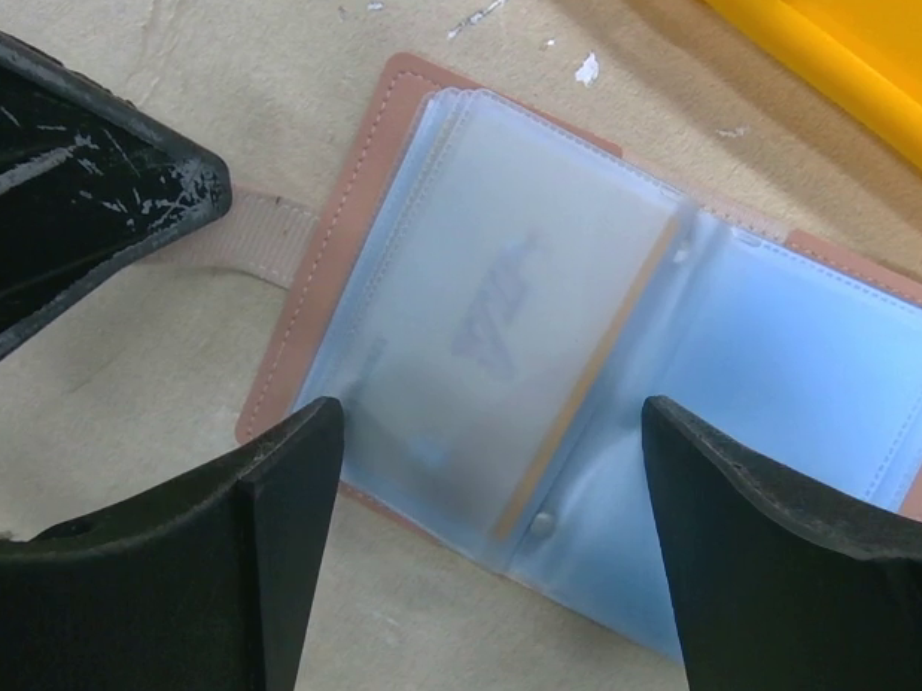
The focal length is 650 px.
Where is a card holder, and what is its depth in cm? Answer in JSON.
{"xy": [528, 289], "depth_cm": 15.0}
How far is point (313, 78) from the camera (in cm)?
15.6
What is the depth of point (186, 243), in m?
0.161
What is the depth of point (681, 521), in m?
0.119
